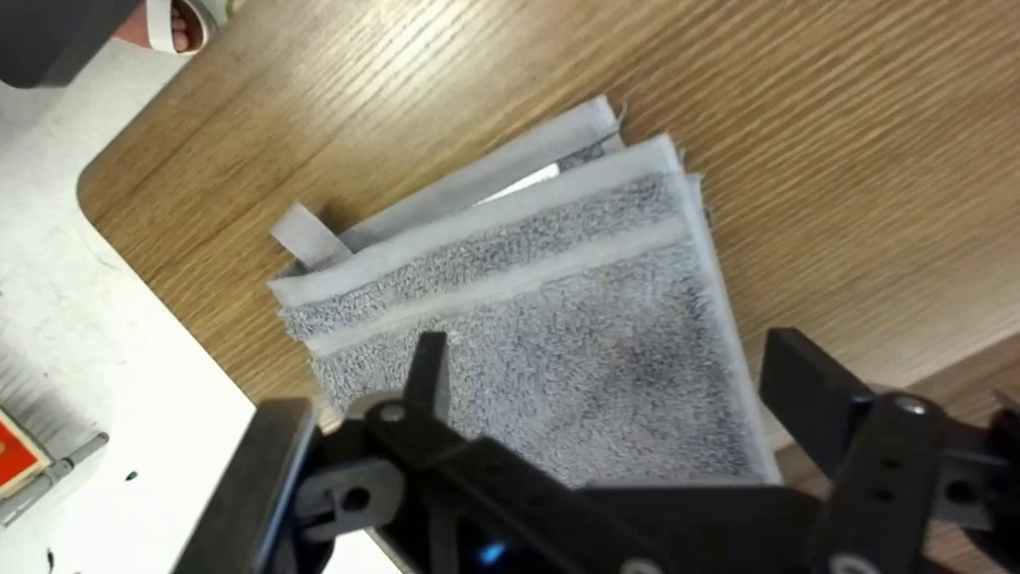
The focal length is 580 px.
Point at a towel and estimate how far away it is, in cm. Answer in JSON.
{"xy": [558, 383], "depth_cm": 27.8}
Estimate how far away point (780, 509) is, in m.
0.091
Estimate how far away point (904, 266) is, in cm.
25.2
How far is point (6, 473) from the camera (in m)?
1.243
